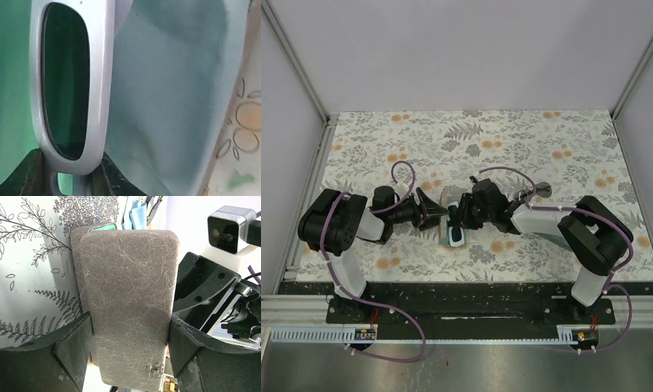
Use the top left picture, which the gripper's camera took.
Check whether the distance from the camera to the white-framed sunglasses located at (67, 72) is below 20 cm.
Yep.
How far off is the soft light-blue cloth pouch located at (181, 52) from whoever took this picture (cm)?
Around 13.5 cm.
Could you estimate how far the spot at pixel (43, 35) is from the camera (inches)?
Around 4.4 in.
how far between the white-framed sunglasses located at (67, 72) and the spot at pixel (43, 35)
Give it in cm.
Around 1.4 cm.
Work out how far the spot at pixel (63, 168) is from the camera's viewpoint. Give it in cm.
Around 12.1 cm.
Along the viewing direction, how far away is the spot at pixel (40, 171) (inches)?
Around 4.9 in.
